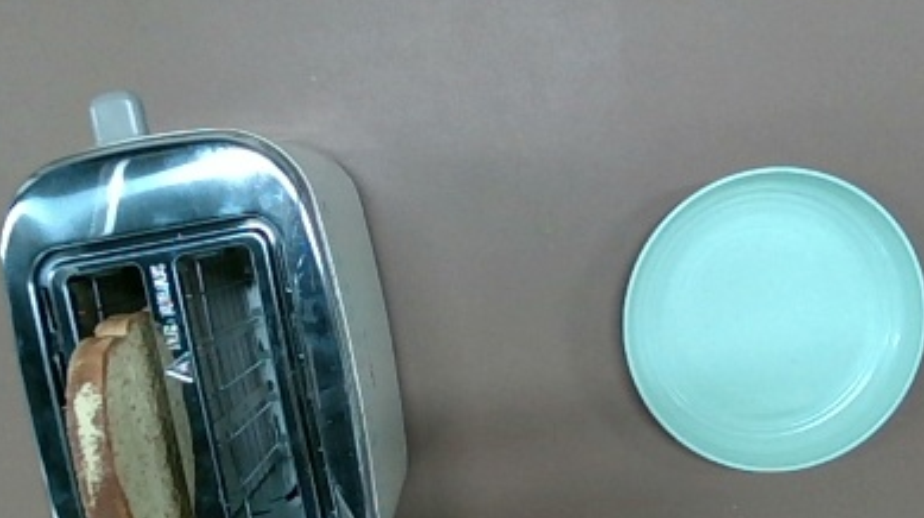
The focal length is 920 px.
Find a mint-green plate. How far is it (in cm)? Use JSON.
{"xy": [775, 300], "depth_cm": 60.9}
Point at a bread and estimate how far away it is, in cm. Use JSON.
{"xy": [131, 450], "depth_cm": 40.2}
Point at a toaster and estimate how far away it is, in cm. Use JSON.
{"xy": [219, 234], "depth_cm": 42.1}
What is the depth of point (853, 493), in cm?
62.8
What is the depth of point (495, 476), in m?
0.624
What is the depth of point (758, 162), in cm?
60.6
